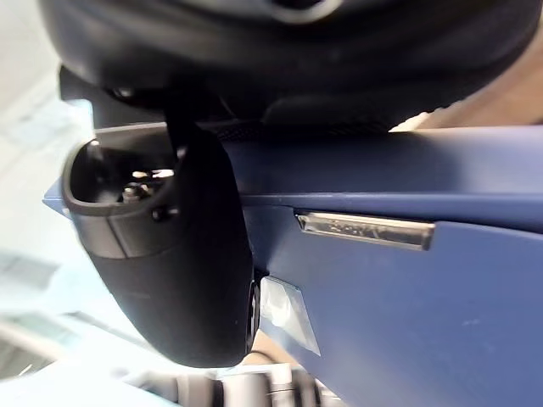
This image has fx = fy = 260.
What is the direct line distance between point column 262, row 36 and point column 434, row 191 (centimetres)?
4.5 cm
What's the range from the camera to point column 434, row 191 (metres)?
0.053 m
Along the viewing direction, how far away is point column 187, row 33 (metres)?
0.040 m
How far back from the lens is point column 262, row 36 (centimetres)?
4.1 cm
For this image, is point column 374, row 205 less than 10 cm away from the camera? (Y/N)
Y
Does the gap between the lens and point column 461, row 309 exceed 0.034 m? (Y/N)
Y
